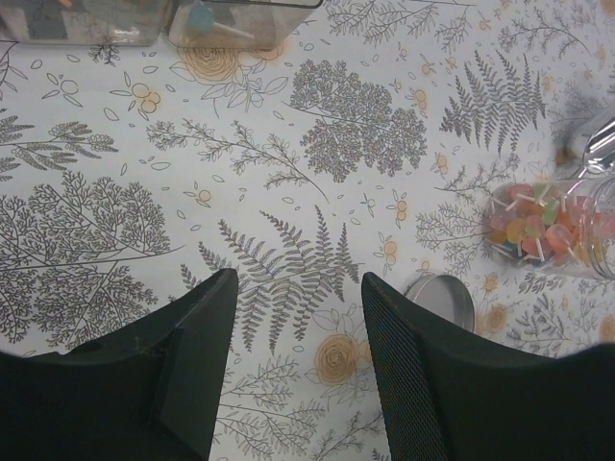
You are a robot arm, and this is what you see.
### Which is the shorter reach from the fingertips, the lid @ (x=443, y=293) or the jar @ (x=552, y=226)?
the lid

